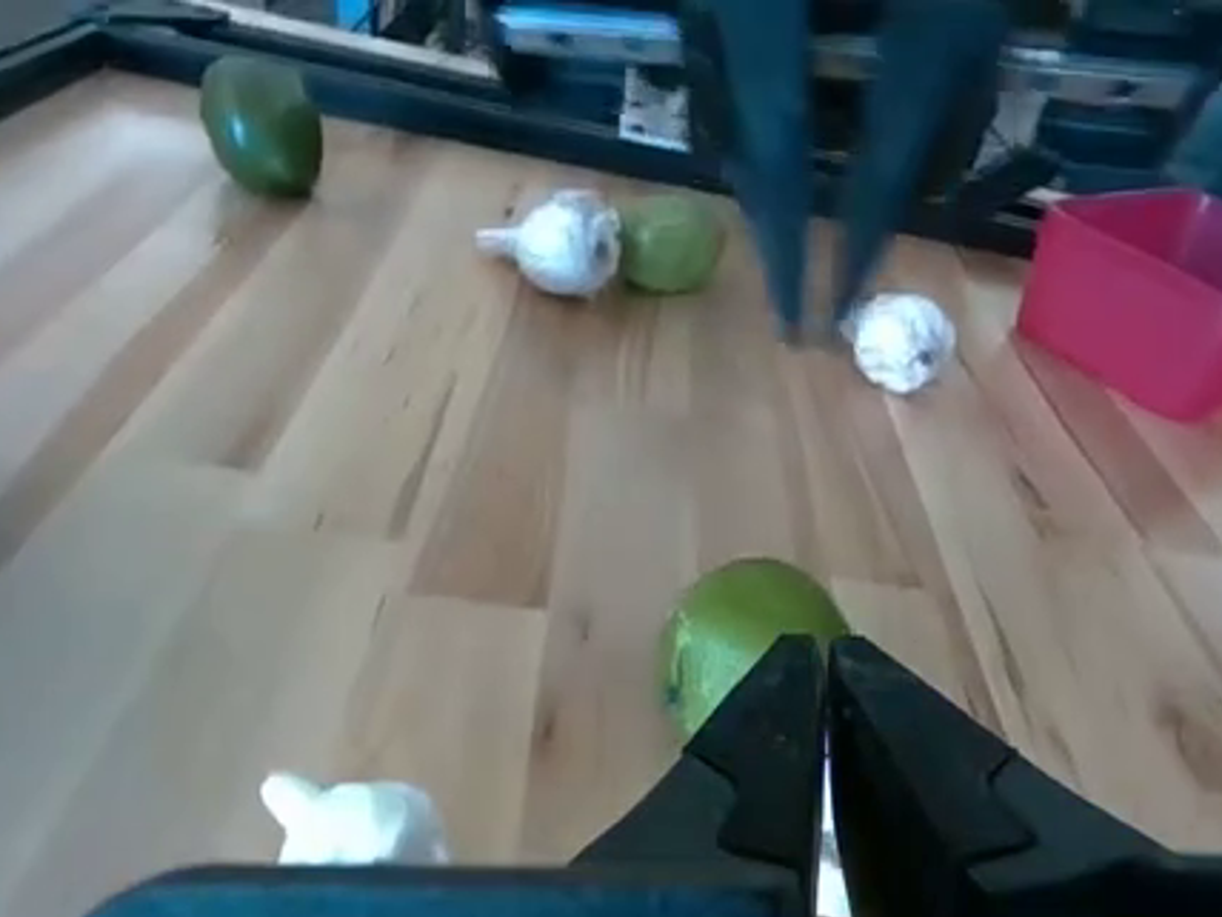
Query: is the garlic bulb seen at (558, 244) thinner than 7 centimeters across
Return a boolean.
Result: True
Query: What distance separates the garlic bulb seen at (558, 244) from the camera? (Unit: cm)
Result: 38.9 centimeters.
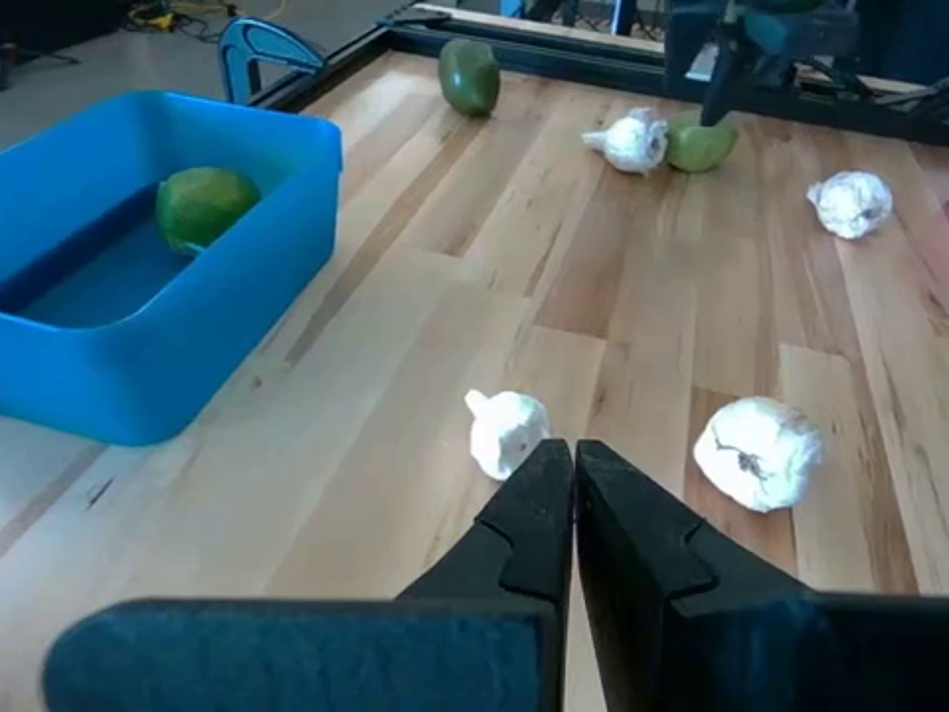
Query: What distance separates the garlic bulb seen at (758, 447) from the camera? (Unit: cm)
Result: 23.2 centimeters.
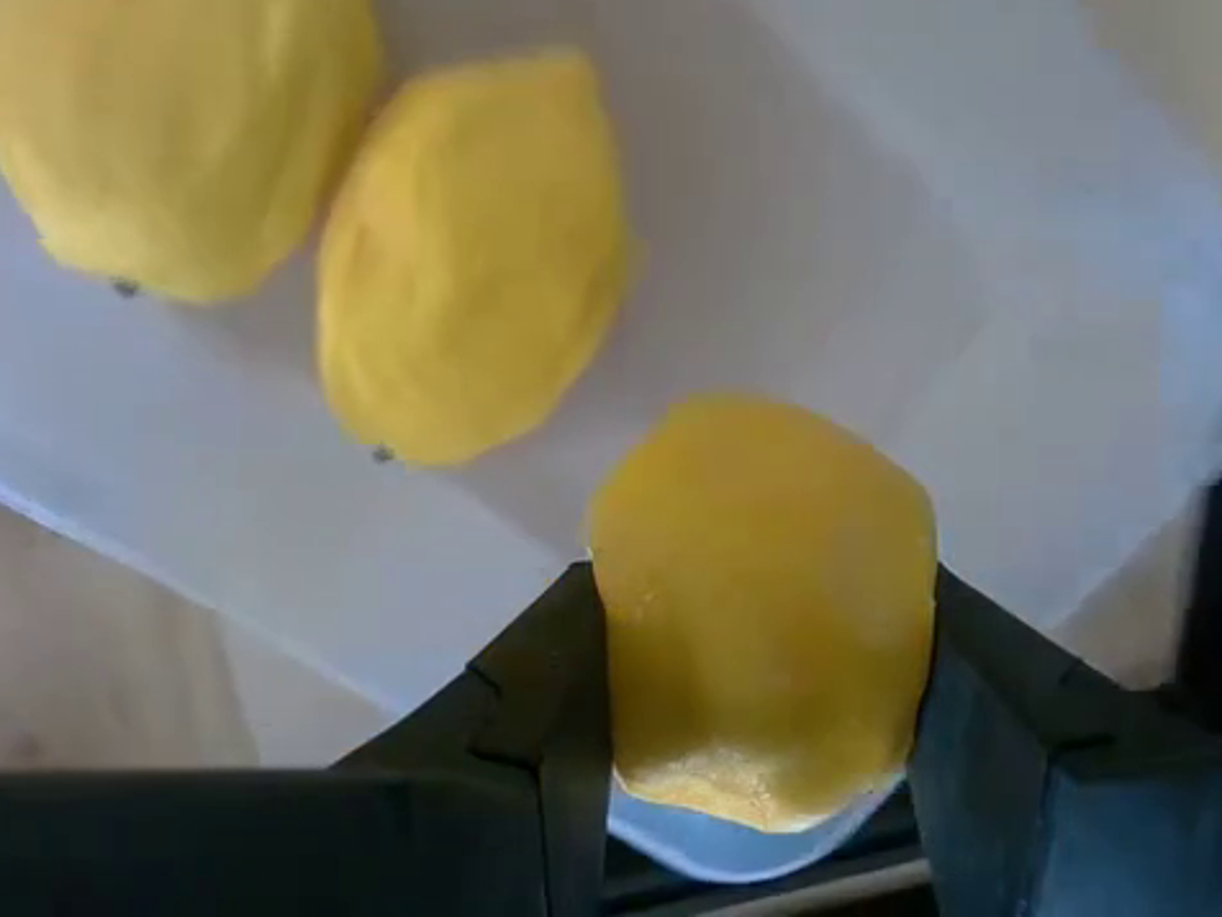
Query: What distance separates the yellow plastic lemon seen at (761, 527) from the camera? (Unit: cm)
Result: 8.7 centimeters.
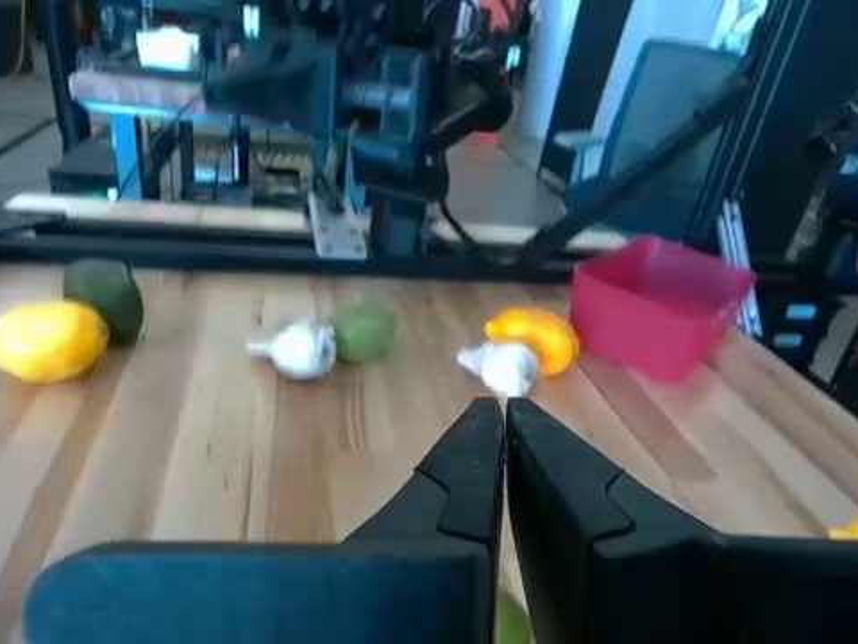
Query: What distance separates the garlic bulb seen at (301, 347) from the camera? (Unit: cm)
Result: 40.4 centimeters.
